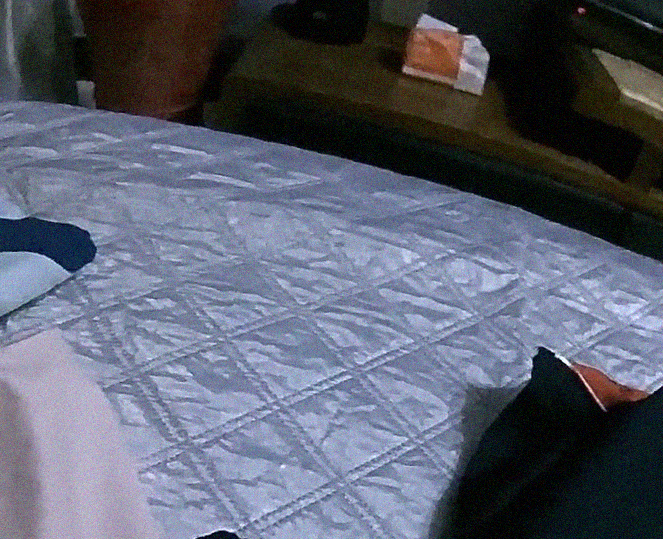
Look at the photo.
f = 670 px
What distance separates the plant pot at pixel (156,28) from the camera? ~87.4 centimetres
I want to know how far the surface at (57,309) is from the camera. ~34.1 centimetres
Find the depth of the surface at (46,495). ~23.1 centimetres
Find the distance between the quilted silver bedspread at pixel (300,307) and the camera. ~37.9 centimetres
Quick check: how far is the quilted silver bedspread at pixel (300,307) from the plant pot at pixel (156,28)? ~65.2 centimetres
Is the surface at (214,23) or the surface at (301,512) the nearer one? the surface at (301,512)
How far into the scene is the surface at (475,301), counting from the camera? ~41.7 centimetres
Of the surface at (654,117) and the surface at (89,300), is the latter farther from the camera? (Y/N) N
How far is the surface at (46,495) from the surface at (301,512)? ~11.1 centimetres
